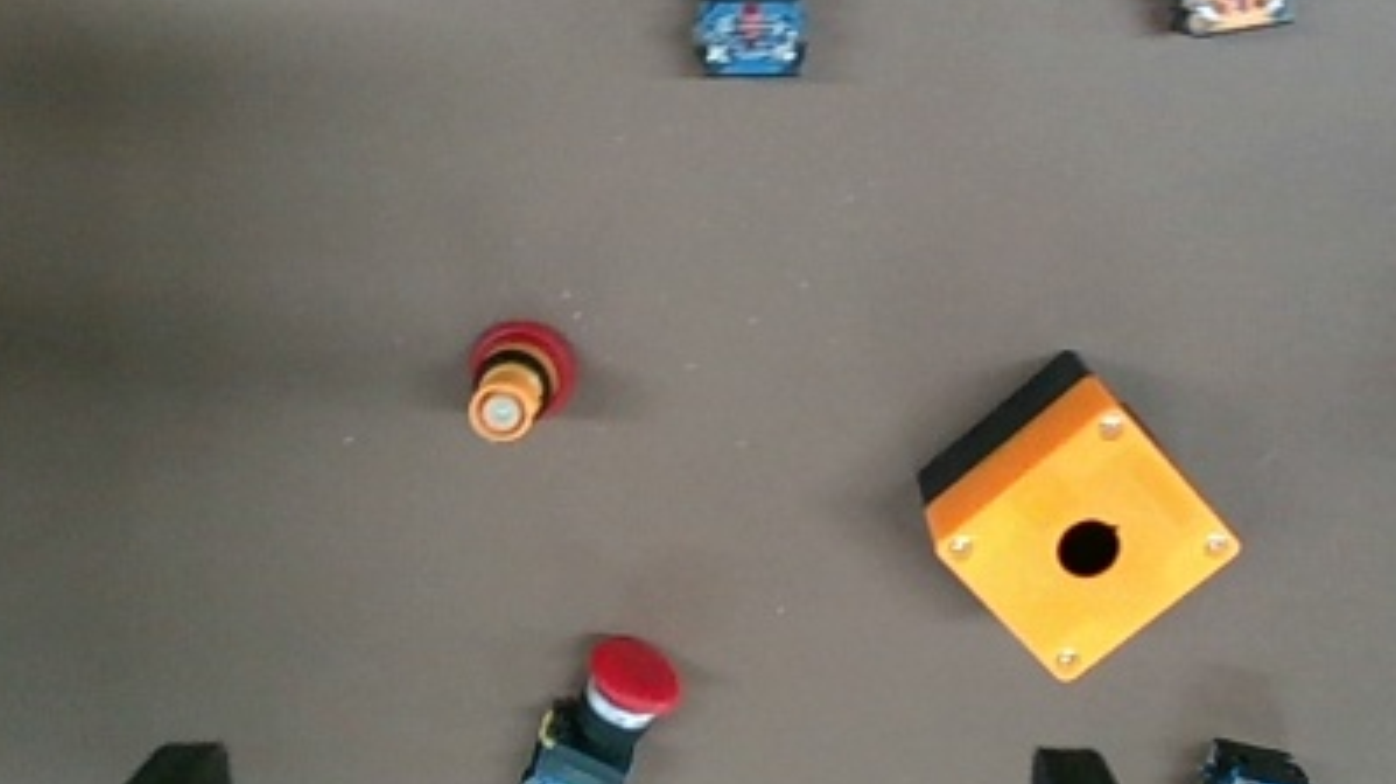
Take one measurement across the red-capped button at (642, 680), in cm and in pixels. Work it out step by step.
Actual size ~ 3.6 cm
Edge pixels: (591, 655), (676, 697)
Apparent size = sqrt((676 - 591)**2 + (697 - 655)**2) = 95 px
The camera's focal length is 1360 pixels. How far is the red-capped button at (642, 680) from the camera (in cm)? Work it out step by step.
Depth = focal length * actual size / apparent size = 1360 * 3.6 / 95 = 51.5 cm
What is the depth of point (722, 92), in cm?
47.5
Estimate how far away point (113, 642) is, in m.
0.541
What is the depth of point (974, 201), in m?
0.486
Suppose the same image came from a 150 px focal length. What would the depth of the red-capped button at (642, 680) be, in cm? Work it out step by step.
Depth = focal length * actual size / apparent size = 150 * 3.6 / 95 = 5.7 cm
